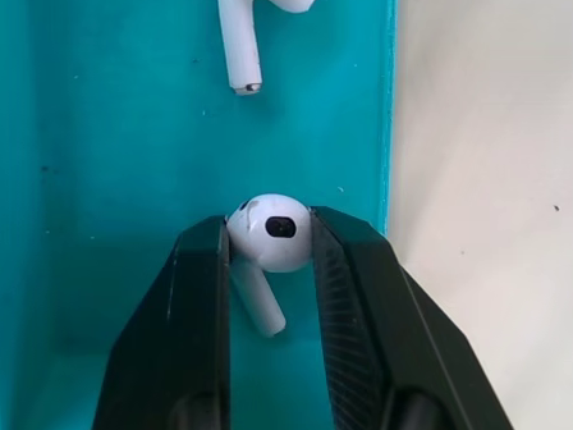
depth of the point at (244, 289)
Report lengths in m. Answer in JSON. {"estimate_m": 0.107}
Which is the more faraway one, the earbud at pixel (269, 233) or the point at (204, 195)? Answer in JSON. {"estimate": "point at (204, 195)"}
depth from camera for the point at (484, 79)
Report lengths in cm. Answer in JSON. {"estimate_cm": 13.2}
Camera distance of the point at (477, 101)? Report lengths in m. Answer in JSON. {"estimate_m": 0.133}
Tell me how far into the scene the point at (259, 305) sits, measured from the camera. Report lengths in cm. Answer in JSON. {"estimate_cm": 10.9}
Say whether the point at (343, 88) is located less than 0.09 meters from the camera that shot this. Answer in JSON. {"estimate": false}
